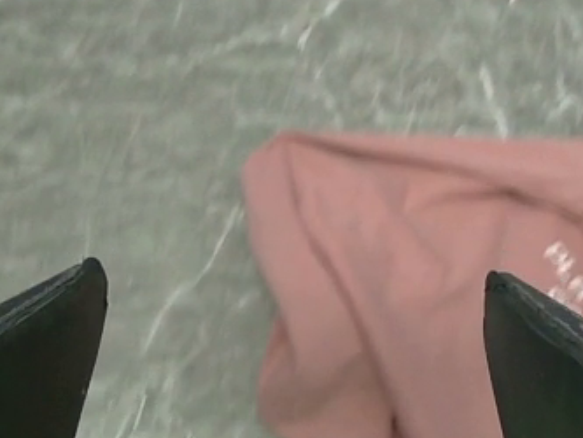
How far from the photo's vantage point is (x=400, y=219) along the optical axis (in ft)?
1.466

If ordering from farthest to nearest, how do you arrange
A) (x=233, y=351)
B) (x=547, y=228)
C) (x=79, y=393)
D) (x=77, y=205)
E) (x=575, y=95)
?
(x=575, y=95), (x=547, y=228), (x=77, y=205), (x=233, y=351), (x=79, y=393)

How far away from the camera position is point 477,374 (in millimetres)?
404

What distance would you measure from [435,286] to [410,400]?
3.02 inches

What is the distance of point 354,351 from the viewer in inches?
14.81

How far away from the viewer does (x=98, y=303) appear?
150 millimetres

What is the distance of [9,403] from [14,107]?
38.9 cm

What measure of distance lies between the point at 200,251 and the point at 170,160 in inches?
2.69

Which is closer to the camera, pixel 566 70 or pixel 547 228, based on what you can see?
pixel 547 228

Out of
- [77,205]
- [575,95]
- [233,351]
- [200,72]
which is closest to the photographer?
[233,351]

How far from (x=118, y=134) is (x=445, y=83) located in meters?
0.241

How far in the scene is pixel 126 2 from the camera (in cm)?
51.1

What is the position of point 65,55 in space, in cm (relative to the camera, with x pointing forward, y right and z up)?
(48.2, -15.8, 11.5)

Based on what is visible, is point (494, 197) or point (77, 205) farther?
point (494, 197)

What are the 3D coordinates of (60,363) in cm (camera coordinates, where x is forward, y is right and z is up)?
(12.7, -4.2, -2.6)

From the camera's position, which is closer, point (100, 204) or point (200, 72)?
point (100, 204)

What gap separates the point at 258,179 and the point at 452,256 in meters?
0.134

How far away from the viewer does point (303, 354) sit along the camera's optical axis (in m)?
0.370

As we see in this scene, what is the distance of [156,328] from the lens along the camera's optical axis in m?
0.398

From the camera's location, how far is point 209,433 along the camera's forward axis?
1.225 ft

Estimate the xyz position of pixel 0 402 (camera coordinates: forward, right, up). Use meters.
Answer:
(0.104, -0.043, -0.027)

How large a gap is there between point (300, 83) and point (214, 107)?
66mm

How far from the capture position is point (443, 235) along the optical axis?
44.7 centimetres
